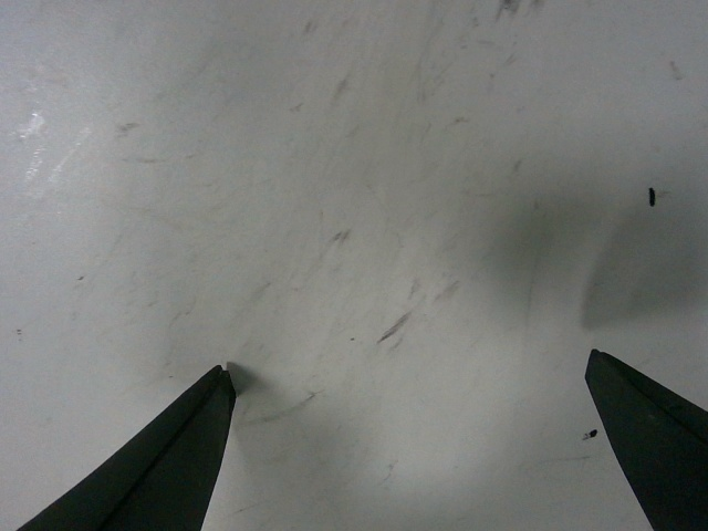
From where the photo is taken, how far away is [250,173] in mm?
91

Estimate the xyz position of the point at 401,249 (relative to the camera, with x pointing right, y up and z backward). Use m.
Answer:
(0.011, 0.005, -0.100)

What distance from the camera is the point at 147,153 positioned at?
8.7cm

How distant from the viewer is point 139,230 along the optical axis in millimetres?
91

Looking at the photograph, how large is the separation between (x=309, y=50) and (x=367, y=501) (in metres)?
0.110

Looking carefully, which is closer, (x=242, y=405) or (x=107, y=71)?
(x=107, y=71)

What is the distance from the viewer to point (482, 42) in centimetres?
9.3

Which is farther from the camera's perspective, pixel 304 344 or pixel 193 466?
pixel 304 344

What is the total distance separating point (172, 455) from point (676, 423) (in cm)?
8.6

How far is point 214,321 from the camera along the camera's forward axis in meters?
0.097

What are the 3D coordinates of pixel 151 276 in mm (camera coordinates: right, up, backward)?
(-43, -1, -93)

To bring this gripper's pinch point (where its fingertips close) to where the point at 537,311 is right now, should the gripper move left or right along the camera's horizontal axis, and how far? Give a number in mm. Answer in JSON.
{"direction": "right", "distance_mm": 38}

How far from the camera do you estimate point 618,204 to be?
0.353 ft

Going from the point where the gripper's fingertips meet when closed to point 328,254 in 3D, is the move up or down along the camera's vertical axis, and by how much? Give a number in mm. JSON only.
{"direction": "up", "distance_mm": 26}

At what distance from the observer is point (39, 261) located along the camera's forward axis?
3.55 inches

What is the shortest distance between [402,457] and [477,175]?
0.073 metres

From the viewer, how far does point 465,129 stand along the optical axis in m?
0.096

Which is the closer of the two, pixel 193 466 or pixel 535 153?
pixel 193 466

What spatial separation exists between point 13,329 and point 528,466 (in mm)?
132

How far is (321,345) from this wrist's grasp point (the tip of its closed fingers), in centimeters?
1.7

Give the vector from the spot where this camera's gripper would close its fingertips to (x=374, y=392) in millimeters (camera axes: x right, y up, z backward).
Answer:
(-3, -7, -8)

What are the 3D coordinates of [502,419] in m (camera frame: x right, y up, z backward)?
(0.040, -0.040, -0.117)

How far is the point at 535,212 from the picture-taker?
10.5 centimetres

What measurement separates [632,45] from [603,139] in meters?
0.021

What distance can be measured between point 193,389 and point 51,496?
5.6 centimetres
